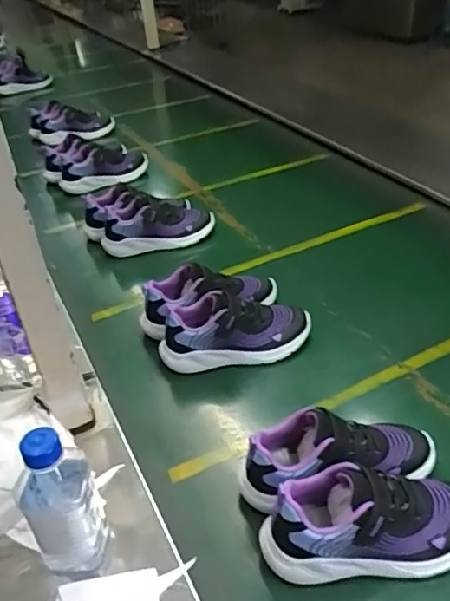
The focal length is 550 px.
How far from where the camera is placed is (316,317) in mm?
812

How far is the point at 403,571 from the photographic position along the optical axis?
525mm

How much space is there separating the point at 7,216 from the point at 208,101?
4.246 ft

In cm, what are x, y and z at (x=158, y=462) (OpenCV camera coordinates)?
(-7.9, 19.3, 66.2)

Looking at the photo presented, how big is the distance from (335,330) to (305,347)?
2.10 inches

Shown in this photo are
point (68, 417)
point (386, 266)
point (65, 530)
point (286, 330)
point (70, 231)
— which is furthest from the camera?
point (70, 231)

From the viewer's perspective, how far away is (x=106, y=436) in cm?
69.7

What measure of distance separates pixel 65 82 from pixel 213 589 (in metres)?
1.783

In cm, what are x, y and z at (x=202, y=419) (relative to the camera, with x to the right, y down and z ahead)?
(-2.9, 15.2, 71.2)

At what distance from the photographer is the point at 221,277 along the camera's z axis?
0.839m

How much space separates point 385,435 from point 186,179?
85.6 centimetres

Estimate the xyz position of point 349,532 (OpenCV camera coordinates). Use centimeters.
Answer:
(11.3, 20.8, 49.7)

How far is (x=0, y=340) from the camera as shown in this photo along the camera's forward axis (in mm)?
671

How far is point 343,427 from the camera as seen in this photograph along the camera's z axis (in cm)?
57.8

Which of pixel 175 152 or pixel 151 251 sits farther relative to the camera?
pixel 175 152

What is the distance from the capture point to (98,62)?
7.077 feet

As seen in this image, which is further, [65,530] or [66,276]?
[66,276]

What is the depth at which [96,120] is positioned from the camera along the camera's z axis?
58.74 inches

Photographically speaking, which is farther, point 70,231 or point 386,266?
point 70,231

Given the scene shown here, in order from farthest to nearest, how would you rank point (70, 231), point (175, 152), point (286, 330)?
point (175, 152)
point (70, 231)
point (286, 330)

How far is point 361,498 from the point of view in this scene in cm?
50.3

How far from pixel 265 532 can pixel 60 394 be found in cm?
27.2

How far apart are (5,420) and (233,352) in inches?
11.78
